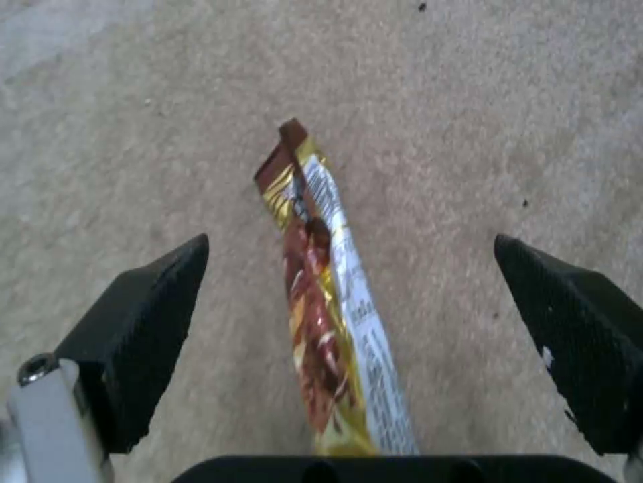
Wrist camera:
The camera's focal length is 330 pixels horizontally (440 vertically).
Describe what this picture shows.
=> A shiny brown, gold and white snack wrapper lies on a rough beige-grey surface between the two black fingers of a gripper.
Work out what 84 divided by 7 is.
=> 12
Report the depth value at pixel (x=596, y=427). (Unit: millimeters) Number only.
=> 77
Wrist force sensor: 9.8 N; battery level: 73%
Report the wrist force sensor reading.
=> The wrist force sensor reads 9.8 N.
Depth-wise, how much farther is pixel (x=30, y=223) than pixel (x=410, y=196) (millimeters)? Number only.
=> 33
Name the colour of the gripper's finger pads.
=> Black
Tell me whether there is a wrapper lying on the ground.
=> Yes, there is.
